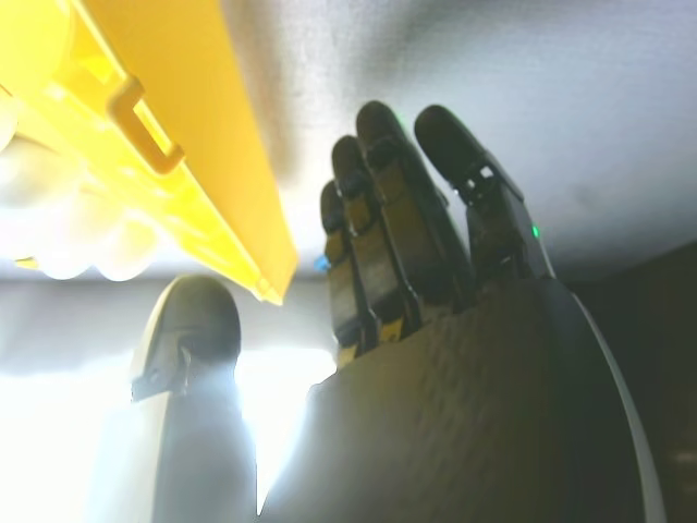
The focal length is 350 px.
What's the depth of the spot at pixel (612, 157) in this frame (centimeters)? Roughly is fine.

Around 23 cm.

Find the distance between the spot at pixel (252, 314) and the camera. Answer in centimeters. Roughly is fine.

It's about 44 cm away.

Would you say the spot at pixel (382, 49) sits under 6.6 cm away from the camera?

Nope

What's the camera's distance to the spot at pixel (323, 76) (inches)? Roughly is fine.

Somewhere near 6 in.

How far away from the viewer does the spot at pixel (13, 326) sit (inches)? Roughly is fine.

That's 16 in.

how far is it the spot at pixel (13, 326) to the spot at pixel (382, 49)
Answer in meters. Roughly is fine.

It comes to 0.53 m.

